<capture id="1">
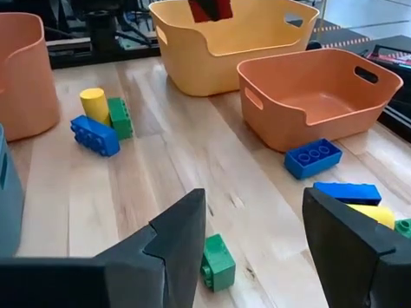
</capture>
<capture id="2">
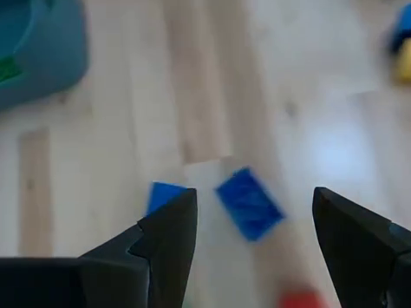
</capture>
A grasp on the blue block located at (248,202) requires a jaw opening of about 3.2 cm.
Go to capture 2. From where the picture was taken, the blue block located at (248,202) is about 21.0 cm away.
